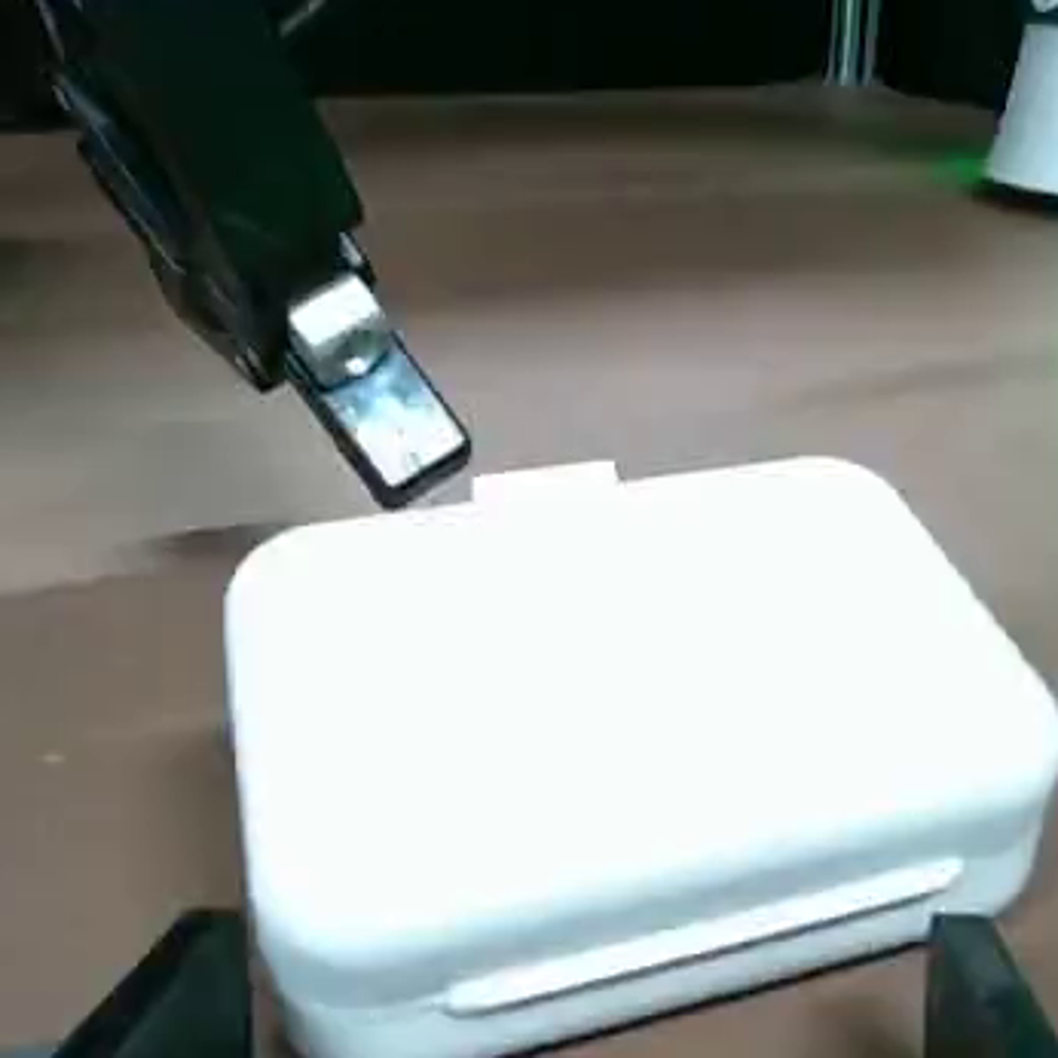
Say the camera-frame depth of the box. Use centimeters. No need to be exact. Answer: 15 centimeters.
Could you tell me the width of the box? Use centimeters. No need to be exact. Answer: 10 centimeters.
